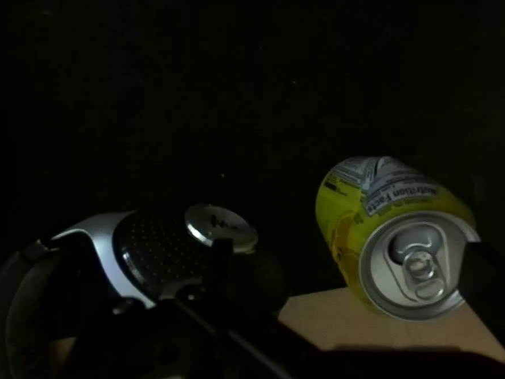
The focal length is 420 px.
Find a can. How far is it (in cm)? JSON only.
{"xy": [395, 221], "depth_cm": 18.0}
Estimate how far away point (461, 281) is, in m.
0.161
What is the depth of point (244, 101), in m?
0.277
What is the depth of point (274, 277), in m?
0.244
